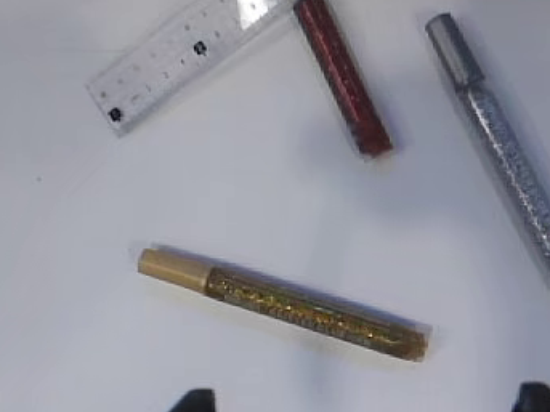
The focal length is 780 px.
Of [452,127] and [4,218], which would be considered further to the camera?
[4,218]

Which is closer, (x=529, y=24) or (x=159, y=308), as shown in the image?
(x=529, y=24)

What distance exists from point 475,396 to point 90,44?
23.4cm

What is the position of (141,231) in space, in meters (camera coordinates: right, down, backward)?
(-0.059, 0.012, -0.365)

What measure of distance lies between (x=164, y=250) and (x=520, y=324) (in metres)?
0.160

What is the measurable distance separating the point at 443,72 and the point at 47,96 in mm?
181

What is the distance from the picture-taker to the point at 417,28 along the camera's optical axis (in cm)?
34.2

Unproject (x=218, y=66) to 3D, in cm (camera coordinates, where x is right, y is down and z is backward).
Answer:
(-2.5, -6.2, -36.2)

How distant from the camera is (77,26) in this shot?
14.90 inches

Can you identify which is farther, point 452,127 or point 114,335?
point 114,335

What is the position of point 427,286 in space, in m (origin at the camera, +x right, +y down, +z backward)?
(0.065, 0.035, -0.333)

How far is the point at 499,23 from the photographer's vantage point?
0.334 metres

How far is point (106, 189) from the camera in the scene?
1.214ft

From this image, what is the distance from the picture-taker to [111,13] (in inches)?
14.77

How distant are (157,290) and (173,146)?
0.214 feet

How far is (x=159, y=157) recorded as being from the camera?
0.365m

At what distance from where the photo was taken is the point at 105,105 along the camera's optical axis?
0.372 metres

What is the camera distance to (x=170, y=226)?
0.362 metres

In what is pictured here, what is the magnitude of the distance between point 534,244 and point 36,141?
22.9 centimetres

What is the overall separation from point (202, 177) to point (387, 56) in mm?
98

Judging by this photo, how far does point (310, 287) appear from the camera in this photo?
34.5 centimetres
